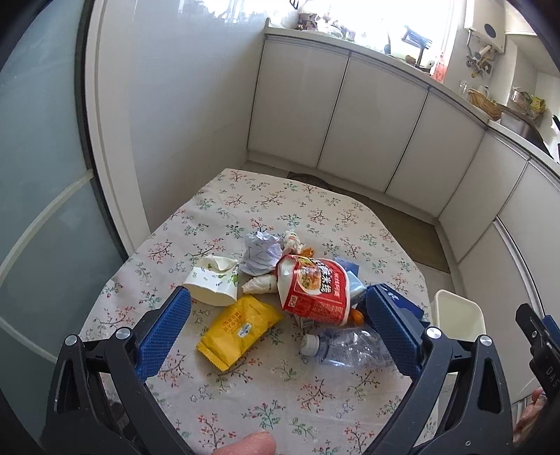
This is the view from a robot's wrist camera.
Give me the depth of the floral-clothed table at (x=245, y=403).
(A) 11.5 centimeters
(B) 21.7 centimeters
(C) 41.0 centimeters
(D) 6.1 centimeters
B
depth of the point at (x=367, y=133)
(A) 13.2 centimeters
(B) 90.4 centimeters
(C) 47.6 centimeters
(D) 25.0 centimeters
B
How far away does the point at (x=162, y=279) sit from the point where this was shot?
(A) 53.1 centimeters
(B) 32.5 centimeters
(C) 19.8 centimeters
B
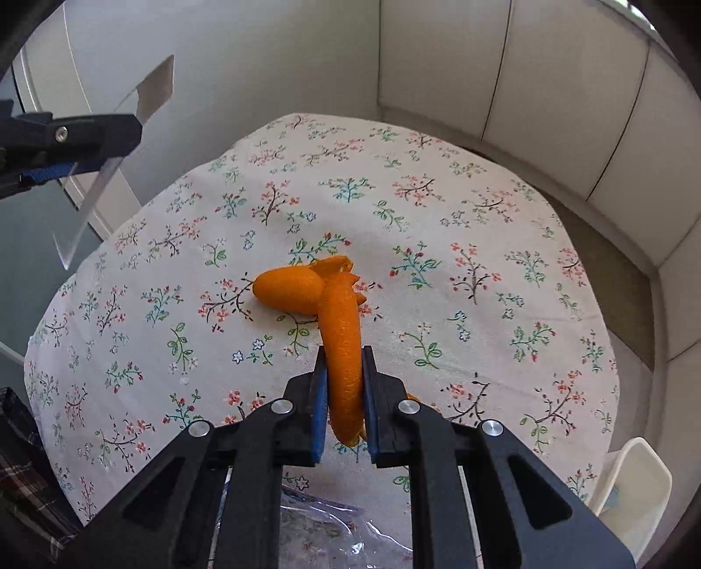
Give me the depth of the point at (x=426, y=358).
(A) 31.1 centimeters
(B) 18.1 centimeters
B
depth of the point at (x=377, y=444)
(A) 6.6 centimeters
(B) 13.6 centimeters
A
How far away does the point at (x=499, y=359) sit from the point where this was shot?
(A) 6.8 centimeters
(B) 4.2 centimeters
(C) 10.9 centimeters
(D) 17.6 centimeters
D
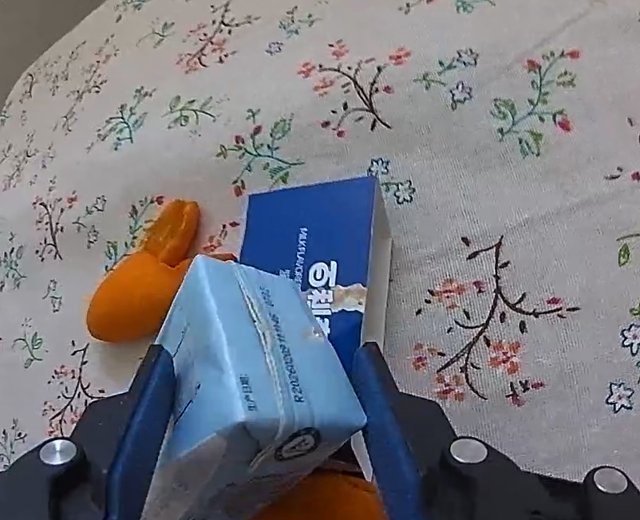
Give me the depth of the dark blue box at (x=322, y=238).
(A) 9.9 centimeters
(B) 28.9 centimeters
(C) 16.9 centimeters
C
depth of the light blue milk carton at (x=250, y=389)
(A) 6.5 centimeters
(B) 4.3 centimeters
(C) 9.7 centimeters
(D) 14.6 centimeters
C
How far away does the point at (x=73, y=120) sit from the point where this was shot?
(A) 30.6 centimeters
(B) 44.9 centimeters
A
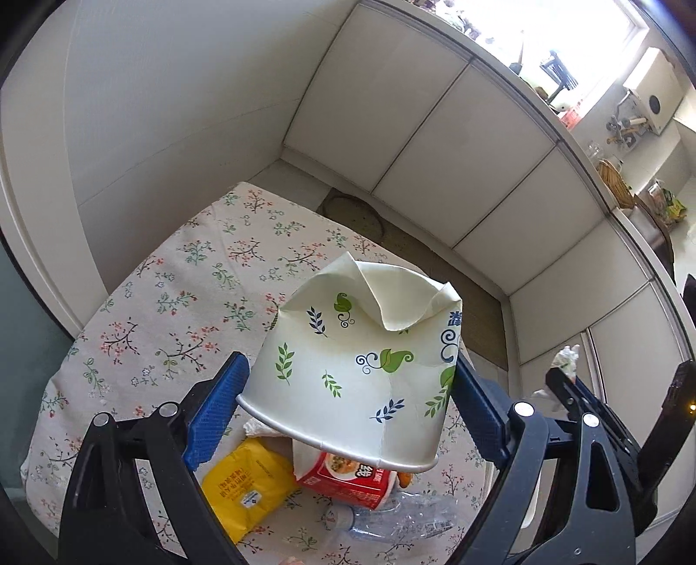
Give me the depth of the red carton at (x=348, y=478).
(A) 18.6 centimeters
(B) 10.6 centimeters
A
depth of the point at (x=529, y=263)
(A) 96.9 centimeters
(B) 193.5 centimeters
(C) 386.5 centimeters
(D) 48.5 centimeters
A
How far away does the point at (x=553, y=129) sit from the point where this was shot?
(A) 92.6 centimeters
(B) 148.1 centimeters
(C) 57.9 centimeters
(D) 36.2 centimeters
C
